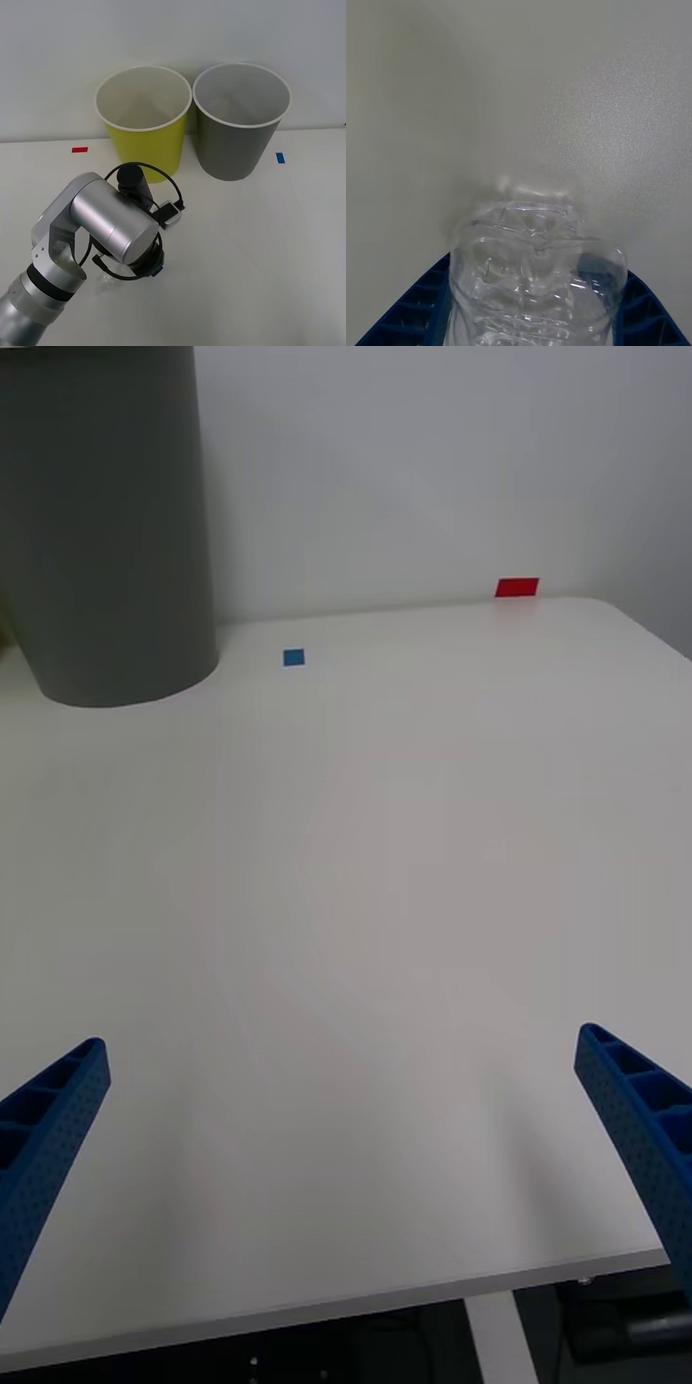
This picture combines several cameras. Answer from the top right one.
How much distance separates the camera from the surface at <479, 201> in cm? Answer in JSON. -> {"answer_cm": 13.3}
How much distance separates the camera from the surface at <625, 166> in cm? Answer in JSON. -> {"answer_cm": 12.4}
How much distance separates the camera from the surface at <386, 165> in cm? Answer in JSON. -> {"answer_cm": 13.2}
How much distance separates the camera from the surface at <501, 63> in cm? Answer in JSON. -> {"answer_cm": 12.0}
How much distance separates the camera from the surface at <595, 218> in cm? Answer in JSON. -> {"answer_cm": 13.0}
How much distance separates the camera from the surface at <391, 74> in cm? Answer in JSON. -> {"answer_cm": 12.4}
